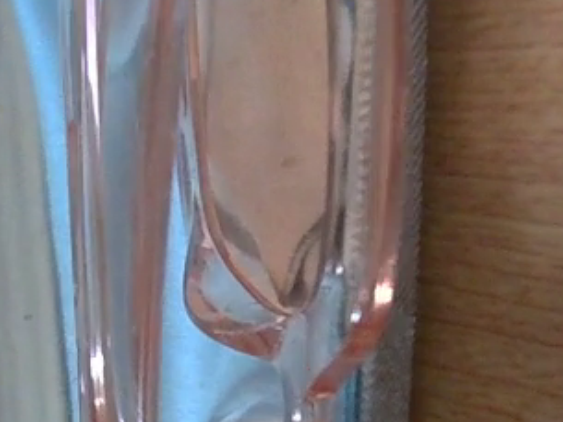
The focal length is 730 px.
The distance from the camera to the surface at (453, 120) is 9 centimeters.
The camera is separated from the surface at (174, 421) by 11 centimeters.
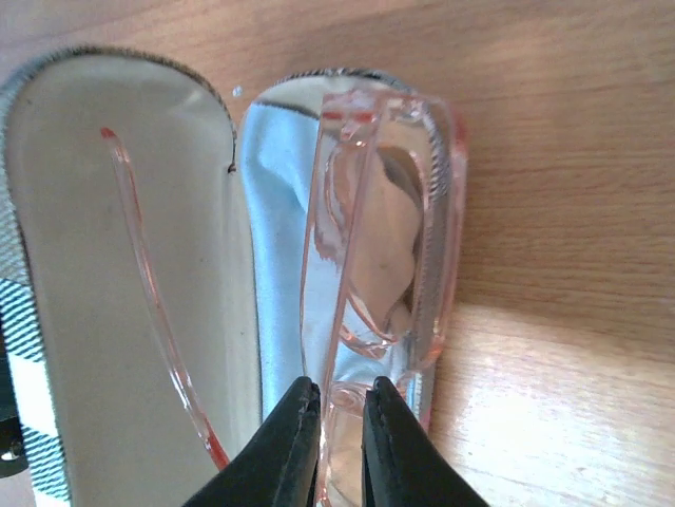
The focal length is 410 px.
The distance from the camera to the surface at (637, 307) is 9 centimeters.
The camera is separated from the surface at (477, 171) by 10 centimeters.
